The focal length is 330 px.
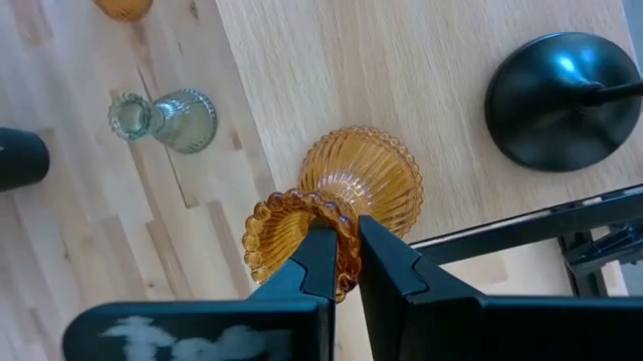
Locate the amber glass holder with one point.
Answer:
[346,196]

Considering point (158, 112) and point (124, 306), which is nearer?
point (124, 306)

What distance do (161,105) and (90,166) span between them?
0.153 meters

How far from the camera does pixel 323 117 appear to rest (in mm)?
187

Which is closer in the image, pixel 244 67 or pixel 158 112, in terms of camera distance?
pixel 244 67

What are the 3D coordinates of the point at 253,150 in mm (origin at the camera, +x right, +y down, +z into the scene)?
(-70, -30, 350)

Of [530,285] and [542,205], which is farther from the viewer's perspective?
[530,285]

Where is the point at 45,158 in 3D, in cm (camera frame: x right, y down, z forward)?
(-32.6, -2.4, 38.6)

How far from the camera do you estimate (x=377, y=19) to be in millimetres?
177

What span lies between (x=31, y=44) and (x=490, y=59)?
48.0 centimetres

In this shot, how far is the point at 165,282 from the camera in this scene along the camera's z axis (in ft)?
1.263

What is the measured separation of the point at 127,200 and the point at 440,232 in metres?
0.353

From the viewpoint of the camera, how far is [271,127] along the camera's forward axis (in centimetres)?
19.3

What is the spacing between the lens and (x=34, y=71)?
1.247 ft

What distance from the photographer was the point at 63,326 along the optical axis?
16.40 inches

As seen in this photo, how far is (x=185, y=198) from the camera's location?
1.211 feet

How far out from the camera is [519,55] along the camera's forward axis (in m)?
0.164

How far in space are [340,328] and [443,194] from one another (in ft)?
0.764
